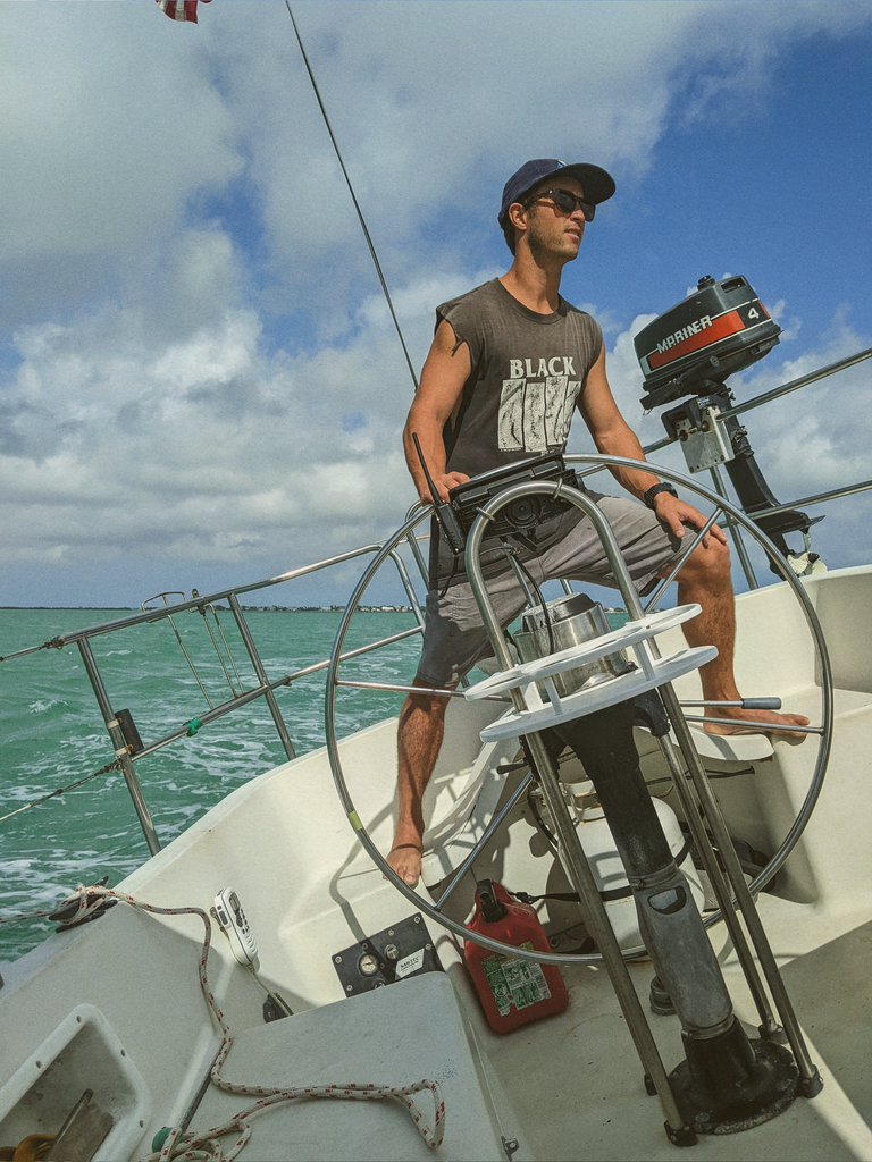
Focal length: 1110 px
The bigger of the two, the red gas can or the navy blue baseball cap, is the red gas can.
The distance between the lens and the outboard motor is 3.4 meters.
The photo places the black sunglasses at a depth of 2.5 meters.
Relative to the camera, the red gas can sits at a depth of 2.2 meters.
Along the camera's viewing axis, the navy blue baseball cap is 2.5 meters out.
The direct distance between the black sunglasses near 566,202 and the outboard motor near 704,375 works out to 1.1 meters.
